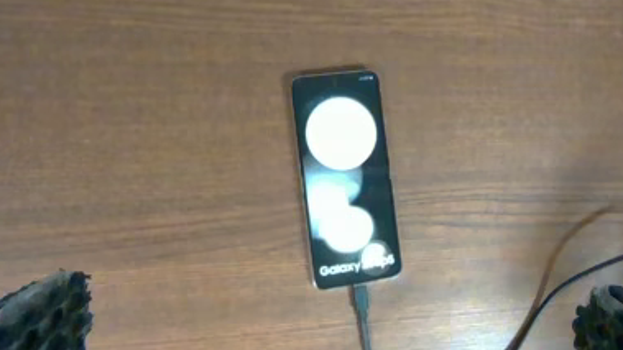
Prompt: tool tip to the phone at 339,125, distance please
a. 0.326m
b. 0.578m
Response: a. 0.326m

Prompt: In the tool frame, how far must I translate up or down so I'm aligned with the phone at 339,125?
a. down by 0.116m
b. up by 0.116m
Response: a. down by 0.116m

